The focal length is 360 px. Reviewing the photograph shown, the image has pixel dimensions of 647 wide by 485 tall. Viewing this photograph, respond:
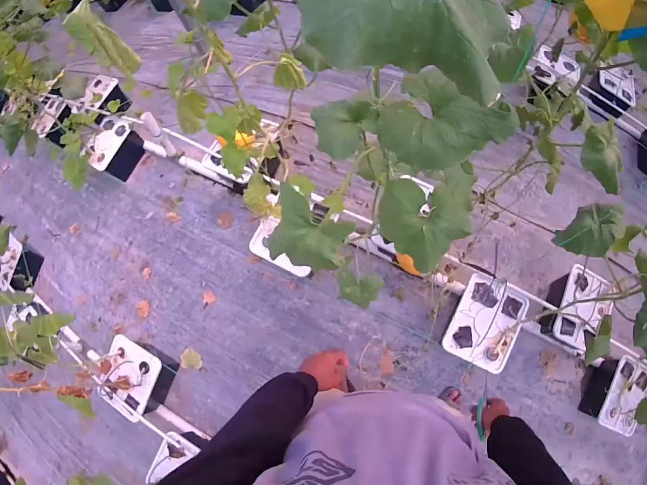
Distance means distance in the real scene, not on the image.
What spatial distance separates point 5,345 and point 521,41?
177.3 cm

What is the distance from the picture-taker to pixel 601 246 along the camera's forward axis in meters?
0.613

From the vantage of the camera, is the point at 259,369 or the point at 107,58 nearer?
the point at 107,58

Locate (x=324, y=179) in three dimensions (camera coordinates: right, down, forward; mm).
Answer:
(4, -291, 1652)

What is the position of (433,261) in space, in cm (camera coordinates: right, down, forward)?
(20.7, 3.5, 65.5)

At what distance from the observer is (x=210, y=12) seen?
0.654m

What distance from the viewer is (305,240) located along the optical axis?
0.477 metres

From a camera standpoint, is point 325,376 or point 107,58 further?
point 325,376

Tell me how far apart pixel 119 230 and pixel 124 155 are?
409mm

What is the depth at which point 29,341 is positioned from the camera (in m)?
0.939

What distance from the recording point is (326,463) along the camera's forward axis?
274 mm

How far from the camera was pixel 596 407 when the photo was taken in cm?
108.7

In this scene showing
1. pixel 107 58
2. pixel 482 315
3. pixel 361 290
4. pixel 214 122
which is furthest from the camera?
pixel 482 315

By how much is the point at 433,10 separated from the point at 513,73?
56.9 cm

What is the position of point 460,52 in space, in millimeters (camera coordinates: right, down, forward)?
(94, -130, 208)

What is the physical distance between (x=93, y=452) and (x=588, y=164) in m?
2.292

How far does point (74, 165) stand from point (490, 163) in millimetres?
1985

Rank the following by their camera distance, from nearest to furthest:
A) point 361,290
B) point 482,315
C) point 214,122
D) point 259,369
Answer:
point 214,122 → point 361,290 → point 482,315 → point 259,369

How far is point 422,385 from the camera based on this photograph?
1348mm

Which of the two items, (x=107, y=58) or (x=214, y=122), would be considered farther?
(x=214, y=122)

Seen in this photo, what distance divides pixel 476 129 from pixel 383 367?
45.84 inches

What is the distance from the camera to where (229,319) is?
1.524m

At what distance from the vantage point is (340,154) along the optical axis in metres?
0.590
